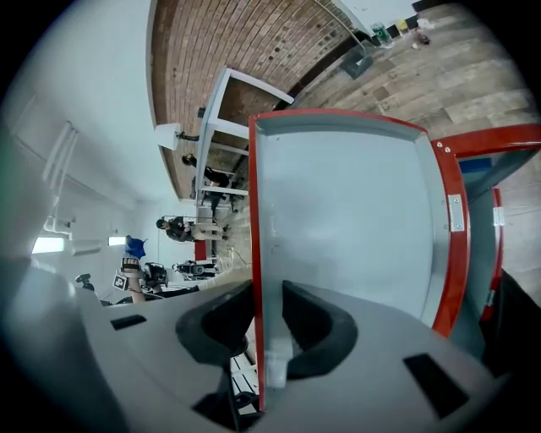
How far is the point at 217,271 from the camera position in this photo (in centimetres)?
383.0

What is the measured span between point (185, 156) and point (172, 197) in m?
2.793

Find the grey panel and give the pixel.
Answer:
(347, 211)

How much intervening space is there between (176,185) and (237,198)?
2.159 meters

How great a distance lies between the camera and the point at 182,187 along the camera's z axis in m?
3.182

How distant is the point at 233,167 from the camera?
2.451 m

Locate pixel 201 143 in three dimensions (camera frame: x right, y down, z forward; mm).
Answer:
(-466, -521, 738)

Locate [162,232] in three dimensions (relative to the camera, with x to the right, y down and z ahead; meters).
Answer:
(-3.744, 0.473, 3.690)

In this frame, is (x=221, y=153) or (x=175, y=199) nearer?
(x=221, y=153)

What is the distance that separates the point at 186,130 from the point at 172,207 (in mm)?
3549

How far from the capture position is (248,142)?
5.750ft

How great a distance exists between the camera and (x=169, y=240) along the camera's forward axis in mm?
3798

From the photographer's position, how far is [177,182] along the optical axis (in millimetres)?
2833

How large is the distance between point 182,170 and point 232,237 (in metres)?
1.815

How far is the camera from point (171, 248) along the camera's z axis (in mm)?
3810

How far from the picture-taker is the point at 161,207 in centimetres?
370.4

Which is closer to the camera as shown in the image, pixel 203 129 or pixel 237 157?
pixel 203 129

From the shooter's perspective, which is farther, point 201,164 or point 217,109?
point 201,164
